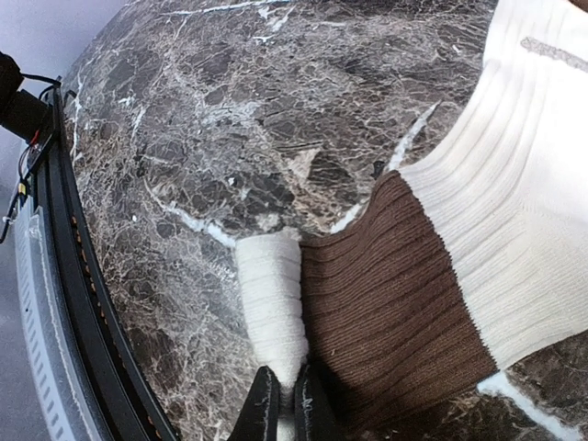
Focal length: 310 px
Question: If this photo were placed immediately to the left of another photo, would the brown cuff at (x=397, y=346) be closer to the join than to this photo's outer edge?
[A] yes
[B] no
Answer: A

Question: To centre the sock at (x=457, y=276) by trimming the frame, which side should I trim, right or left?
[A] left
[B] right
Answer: A

